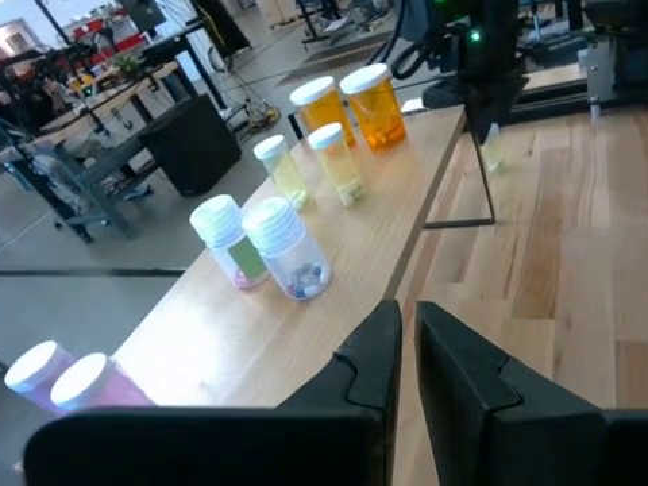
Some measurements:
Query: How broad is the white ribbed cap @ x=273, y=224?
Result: I'd estimate 3.0 centimetres.
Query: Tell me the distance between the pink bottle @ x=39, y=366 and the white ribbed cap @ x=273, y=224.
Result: ~13.4 centimetres
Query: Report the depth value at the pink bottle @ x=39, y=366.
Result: About 21.3 centimetres.
